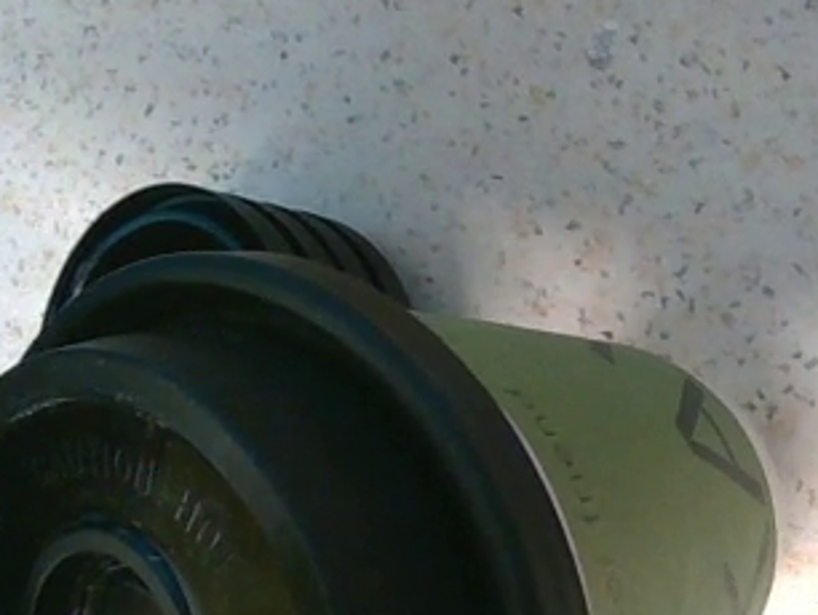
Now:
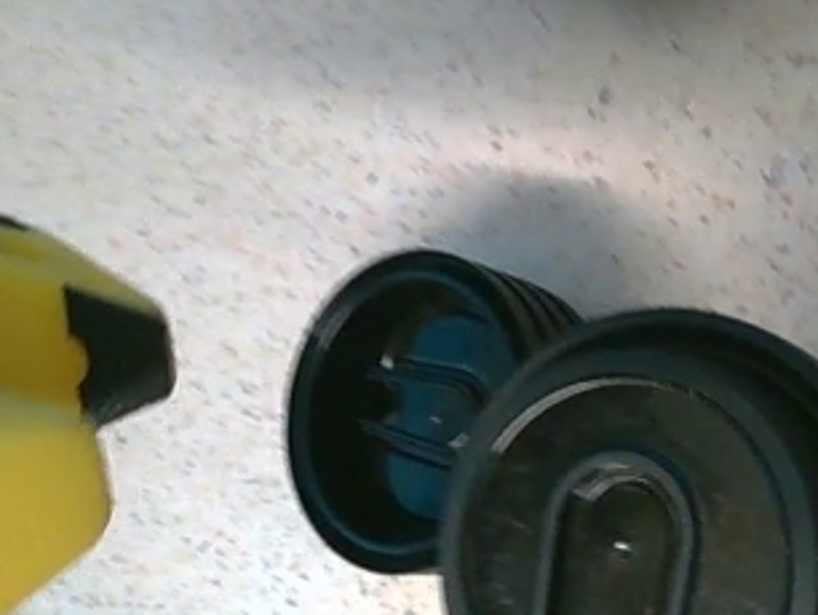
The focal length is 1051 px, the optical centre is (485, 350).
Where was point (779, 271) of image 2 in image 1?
[613, 172]
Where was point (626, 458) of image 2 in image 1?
hidden
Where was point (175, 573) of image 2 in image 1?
out of view
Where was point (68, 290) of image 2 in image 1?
moved
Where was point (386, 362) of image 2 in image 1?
hidden
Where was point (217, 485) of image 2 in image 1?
hidden
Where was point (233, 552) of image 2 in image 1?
hidden
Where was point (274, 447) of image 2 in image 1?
hidden
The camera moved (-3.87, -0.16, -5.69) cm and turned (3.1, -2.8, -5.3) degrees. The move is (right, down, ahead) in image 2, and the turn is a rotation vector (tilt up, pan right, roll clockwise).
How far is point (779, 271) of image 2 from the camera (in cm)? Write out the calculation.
Same point in image 1: (613, 172)
Lens distortion: small
Without the rotation = (613, 172) rotated by (-3.1, 2.8, 5.3) degrees = (678, 244)
Disparity in x = 678 - 779 = -101 px
Pixels from centre = 678 - 485 = 193 px
Depth = (focal length * move right - pixels from centre * move ahead) / disparity = (1051 * (-3.87) - 193 * (-5.69)) / (-101) = (-4067.37 - (-1098.17)) / (-101) = -2969.2 / (-101) = 29.4 cm
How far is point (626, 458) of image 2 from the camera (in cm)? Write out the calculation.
Same point in image 1: hidden, so can't triangulate
Depth by eye: about 17.8 cm
